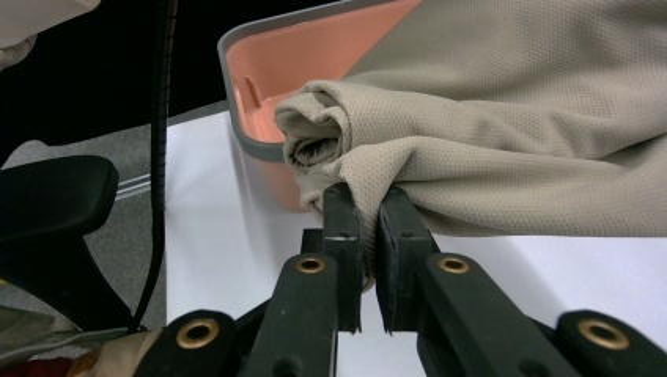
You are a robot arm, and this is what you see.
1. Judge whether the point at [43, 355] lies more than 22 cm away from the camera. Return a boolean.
True
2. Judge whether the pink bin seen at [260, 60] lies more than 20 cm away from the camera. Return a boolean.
True
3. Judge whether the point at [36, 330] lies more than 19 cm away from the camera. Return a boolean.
True
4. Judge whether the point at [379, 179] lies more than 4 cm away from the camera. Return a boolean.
True
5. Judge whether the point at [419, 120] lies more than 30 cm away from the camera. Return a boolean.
False
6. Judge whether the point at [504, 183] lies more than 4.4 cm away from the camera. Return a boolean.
True
